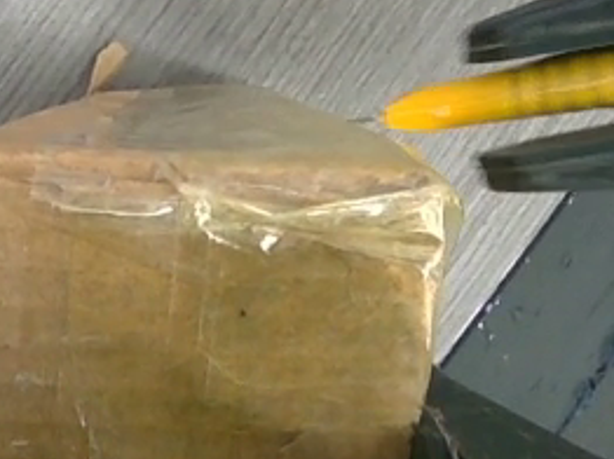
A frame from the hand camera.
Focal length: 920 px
Measured from the camera, pixel (x=366, y=333) is 9.3 cm away.
Of pixel (x=113, y=432) and pixel (x=223, y=66), the lower depth value goes to pixel (x=113, y=432).
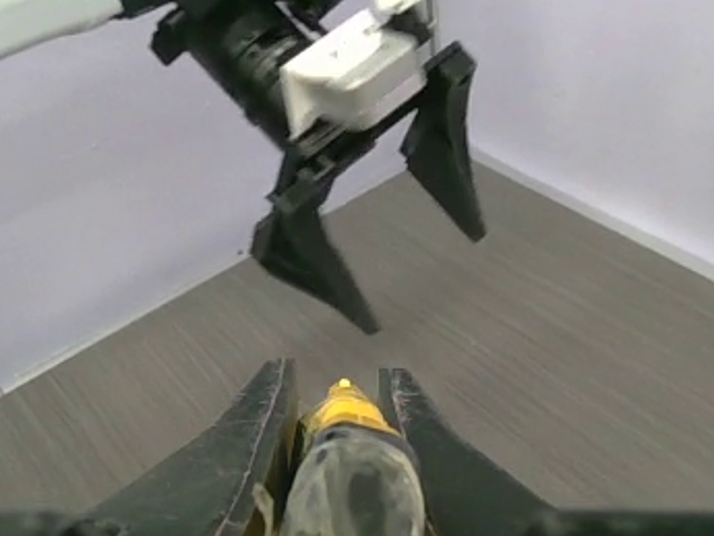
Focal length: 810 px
Measured from the camera, pixel (x=671, y=311) is 78.0 cm away.
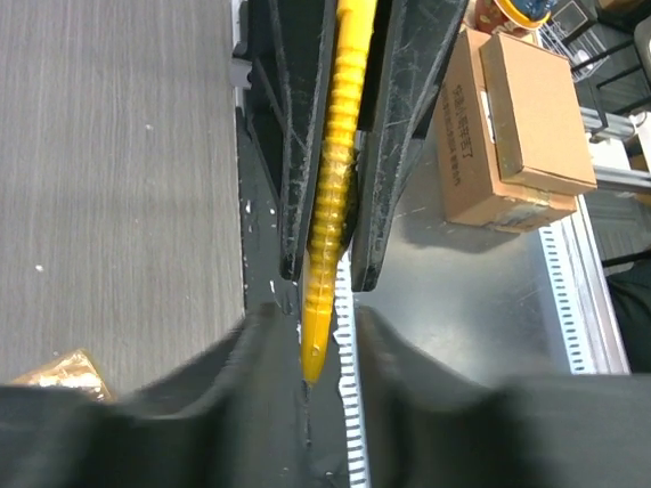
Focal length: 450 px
Measured from the camera, pixel (x=505, y=330) is 60.3 cm away.
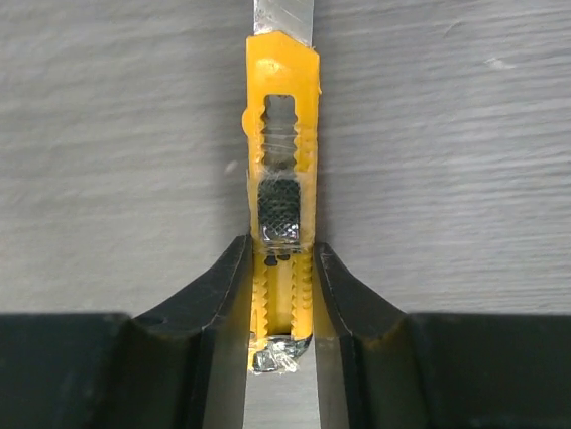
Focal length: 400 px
Measured from the camera, pixel (x=561, y=107) is 12.8 cm away.
